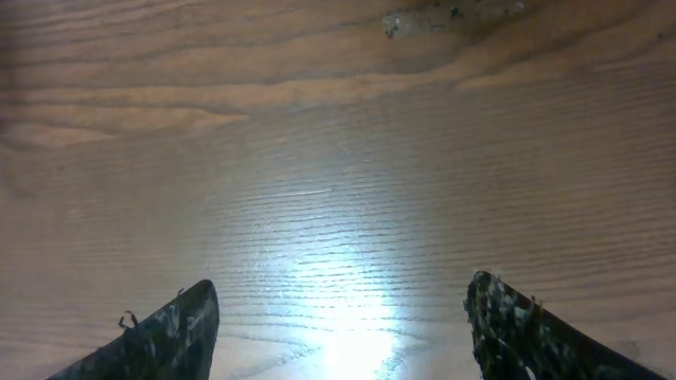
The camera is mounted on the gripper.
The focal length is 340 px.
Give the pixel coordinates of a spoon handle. not found
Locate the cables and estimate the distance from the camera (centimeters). no cables in this image
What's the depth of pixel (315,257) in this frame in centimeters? 25.3
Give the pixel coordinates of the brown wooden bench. (338,158)
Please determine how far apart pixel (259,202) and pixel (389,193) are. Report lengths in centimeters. 9.4
